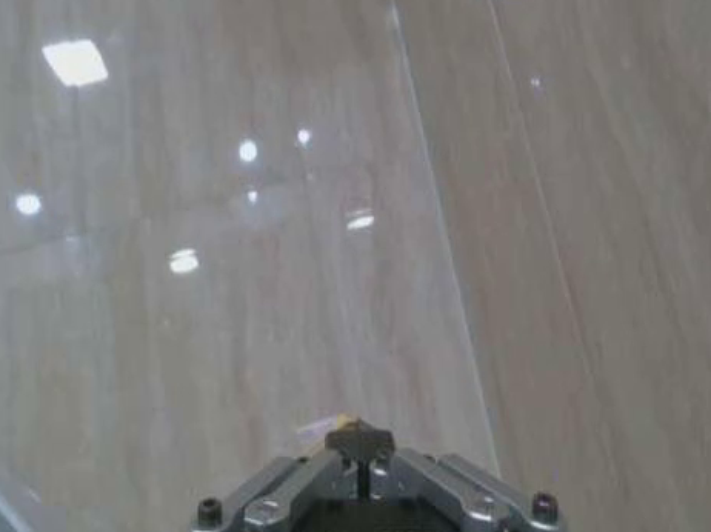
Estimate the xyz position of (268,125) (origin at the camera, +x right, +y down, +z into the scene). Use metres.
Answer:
(-0.133, -0.160, 0.759)

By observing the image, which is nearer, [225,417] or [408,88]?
[225,417]

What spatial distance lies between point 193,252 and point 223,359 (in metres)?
0.125

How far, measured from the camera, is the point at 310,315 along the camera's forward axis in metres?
0.697

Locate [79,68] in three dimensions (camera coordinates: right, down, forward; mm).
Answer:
(-429, -230, 763)

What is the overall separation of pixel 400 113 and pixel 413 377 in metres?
0.309

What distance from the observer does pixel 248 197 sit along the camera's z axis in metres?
0.730

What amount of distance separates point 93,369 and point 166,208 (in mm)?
197

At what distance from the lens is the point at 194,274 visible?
698 millimetres

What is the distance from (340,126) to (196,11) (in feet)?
0.911

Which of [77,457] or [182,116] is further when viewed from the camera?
[182,116]

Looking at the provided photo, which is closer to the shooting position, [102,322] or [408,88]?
[102,322]

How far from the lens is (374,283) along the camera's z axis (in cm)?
71.6

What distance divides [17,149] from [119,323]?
26.4 cm

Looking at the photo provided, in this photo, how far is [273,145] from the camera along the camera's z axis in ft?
2.469

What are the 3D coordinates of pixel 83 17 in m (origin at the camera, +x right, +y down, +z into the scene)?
(-0.434, -0.297, 0.787)

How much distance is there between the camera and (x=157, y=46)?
78.0cm

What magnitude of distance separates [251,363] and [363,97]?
0.352 meters

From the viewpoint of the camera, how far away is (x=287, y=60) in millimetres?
787

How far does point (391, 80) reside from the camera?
79.3cm

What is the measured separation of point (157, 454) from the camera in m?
0.638
